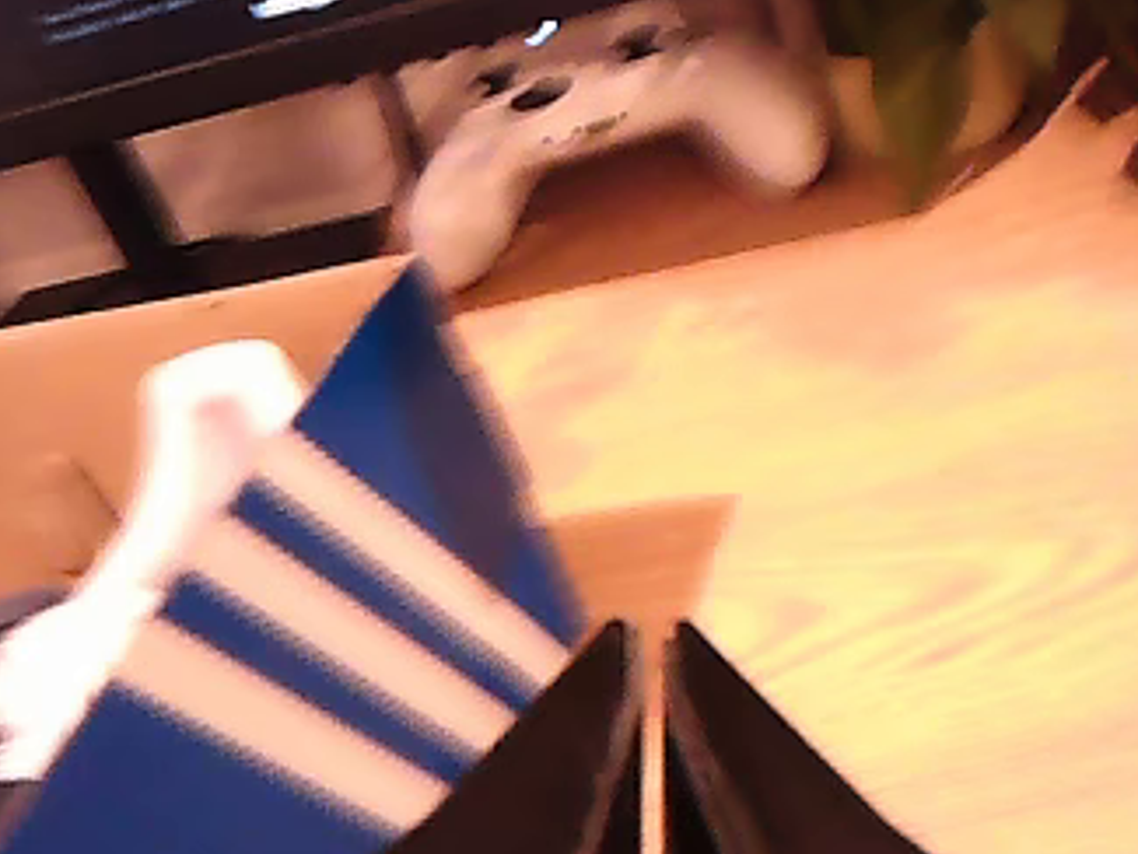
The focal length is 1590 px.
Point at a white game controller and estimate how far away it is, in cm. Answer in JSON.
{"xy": [604, 117], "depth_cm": 58.7}
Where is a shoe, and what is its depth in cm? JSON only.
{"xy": [43, 677], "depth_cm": 26.2}
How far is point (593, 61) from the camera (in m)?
0.609
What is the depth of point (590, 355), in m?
0.521
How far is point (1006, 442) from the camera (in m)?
0.407
